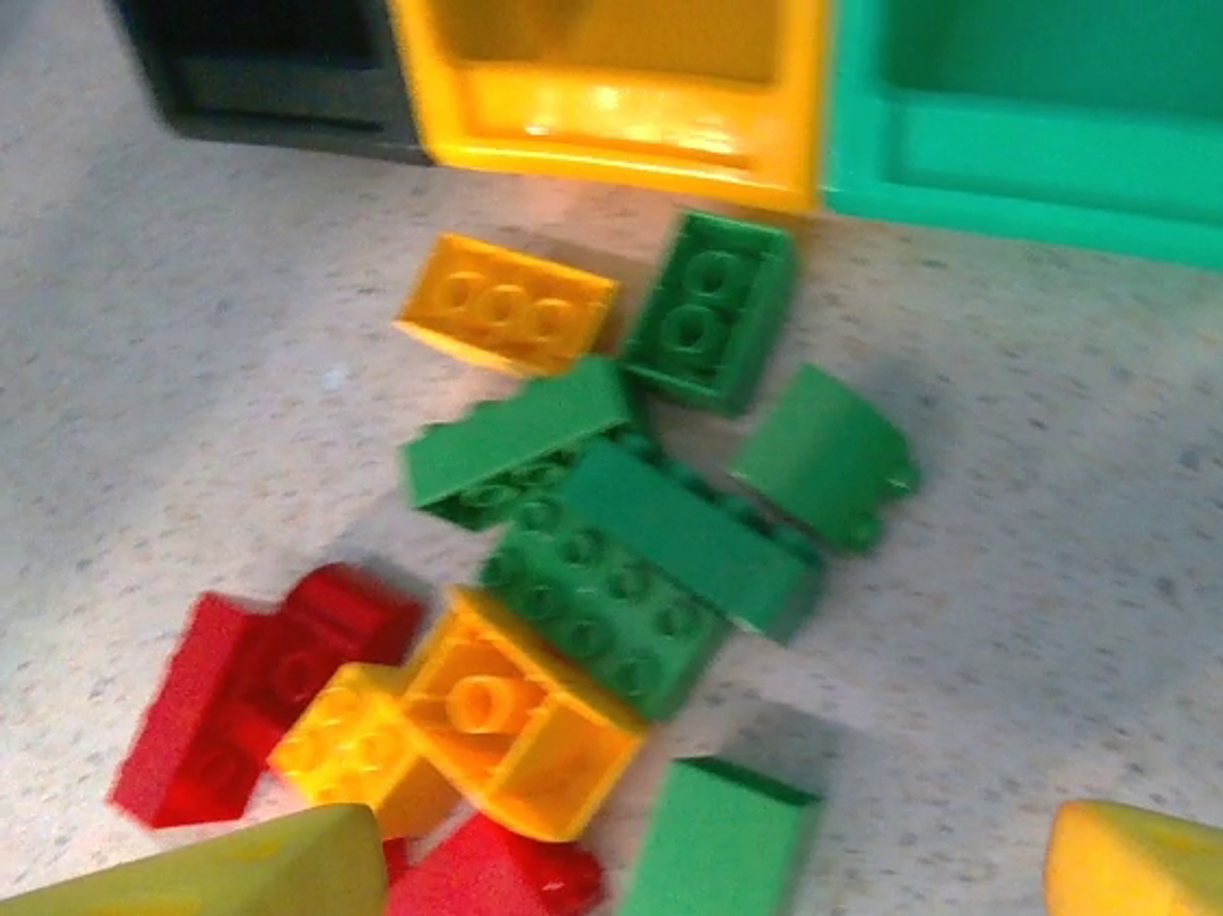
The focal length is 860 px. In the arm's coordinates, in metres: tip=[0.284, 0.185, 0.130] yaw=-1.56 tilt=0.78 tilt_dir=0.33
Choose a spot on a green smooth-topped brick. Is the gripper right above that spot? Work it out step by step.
Green smooth-topped brick: pixel (712, 873)
Spot straight below the gripper: (857, 803)
Offset right in the picture ≈ -0.027 m
Offset up in the picture ≈ -0.014 m
Picture right, in the arm's axes = (cos(yaw), sin(yaw)) = (cos(-1.56), sin(-1.56)) = (0.011, -1.000)
Picture up, in the arm's axes = (-sin(yaw), cos(yaw)) = (1.000, 0.011)
Move = offset right × picture right + offset up × picture up = -0.027 × (0.011, -1.000) + (-0.014) × (1.000, 0.011) = (-0.014, 0.027) m
New position = tip + move = (0.284, 0.185) + (-0.014, 0.027) = (0.270, 0.212) m
Length of the move = √((-0.014)² + 0.027²) = 0.030 m
Lined up (within 0.02 m)? 0.030 ≥ 0.02, so no
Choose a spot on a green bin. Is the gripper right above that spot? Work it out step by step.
Green bin: pixel (1089, 129)
Spot straight below the gripper: (857, 803)
Offset right in the picture ≈ 0.062 m
Offset up in the picture ≈ 0.137 m
Picture right, in the arm's axes = (cos(yaw), sin(yaw)) = (cos(-1.56), sin(-1.56)) = (0.011, -1.000)
Picture up, in the arm's axes = (-sin(yaw), cos(yaw)) = (1.000, 0.011)
Move = offset right × picture right + offset up × picture up = 0.062 × (0.011, -1.000) + 0.137 × (1.000, 0.011) = (0.138, -0.060) m
New position = tip + move = (0.284, 0.185) + (0.138, -0.060) = (0.422, 0.125) m
Length of the move = √(0.138² + (-0.060)²) = 0.150 m
Lined up (within 0.02 m)? 0.150 ≥ 0.02, so no
